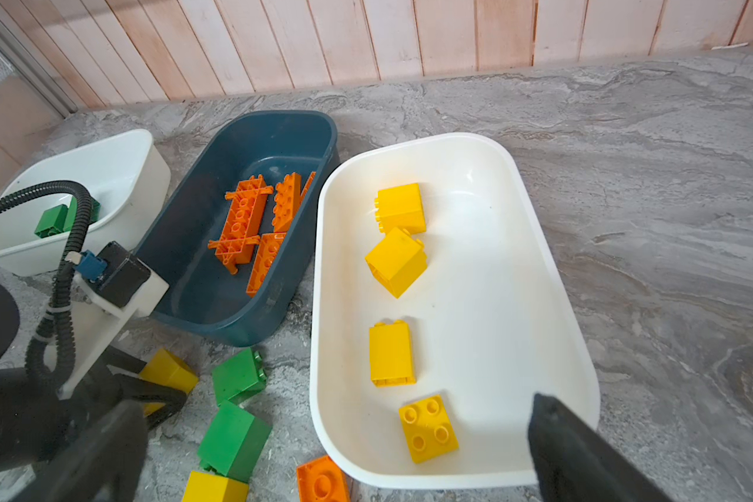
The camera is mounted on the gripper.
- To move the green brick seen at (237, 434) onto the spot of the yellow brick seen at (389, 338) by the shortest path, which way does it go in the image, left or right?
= right
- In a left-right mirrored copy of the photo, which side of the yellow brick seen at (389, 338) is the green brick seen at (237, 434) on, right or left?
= right
